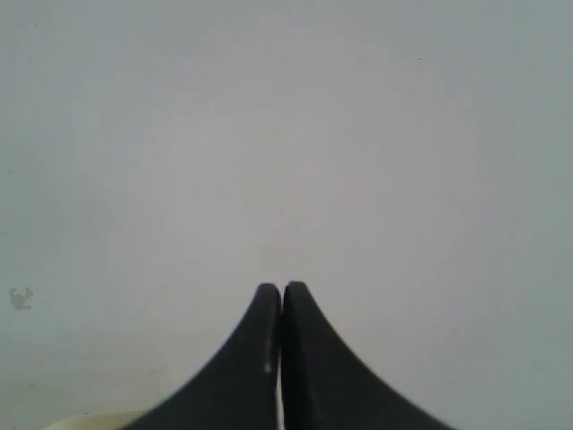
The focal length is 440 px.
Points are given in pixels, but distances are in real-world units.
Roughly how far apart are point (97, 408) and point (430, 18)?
618 millimetres

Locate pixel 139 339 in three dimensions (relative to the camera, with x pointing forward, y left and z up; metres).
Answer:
(0.558, 0.182, -0.180)

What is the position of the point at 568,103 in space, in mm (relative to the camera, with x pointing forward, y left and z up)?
(486, -309, 102)

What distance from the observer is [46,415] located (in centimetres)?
58.4

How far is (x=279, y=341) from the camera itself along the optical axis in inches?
3.63

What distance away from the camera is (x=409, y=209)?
0.52 metres

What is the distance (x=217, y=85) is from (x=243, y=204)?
0.13 m

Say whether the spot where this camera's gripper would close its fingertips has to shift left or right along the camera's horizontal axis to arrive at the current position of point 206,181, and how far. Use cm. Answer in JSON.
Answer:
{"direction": "left", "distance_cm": 8.7}

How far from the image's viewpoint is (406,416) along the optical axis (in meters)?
0.06

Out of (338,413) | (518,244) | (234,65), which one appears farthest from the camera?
(518,244)

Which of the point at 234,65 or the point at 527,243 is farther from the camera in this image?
the point at 527,243

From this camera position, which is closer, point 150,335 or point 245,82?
point 245,82

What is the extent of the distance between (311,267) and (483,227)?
0.690 feet

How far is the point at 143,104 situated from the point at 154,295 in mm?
228

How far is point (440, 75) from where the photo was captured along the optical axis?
0.47 metres

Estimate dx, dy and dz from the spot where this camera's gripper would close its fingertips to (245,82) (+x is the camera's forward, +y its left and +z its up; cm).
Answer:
(34.2, 4.0, 15.1)

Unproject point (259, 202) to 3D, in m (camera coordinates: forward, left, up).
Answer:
(0.504, 0.029, -0.007)

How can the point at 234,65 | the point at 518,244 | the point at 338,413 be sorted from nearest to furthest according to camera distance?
1. the point at 338,413
2. the point at 234,65
3. the point at 518,244

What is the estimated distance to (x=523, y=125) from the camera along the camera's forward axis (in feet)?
1.61

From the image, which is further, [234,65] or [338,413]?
[234,65]

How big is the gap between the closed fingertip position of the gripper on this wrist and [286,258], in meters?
0.41

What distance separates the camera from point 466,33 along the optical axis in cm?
45.9

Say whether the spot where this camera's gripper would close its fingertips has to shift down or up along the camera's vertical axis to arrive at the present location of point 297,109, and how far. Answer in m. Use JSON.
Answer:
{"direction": "up", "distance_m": 0.125}

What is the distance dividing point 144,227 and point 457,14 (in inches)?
15.98

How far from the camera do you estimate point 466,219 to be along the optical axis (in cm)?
52.4

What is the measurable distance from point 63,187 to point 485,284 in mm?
511

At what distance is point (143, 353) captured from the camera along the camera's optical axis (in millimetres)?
564
